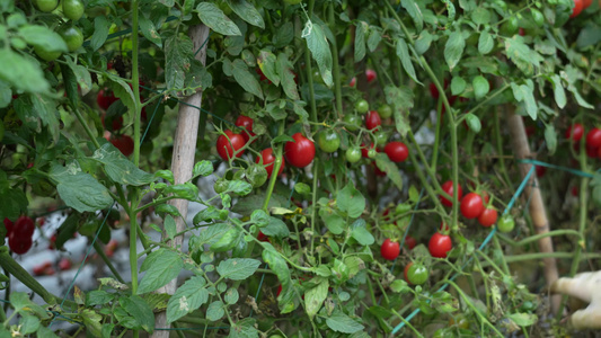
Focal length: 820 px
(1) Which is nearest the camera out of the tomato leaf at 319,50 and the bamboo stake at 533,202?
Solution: the tomato leaf
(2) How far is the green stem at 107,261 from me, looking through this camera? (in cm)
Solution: 93 cm
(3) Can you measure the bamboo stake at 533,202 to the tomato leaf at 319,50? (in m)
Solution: 0.53 m
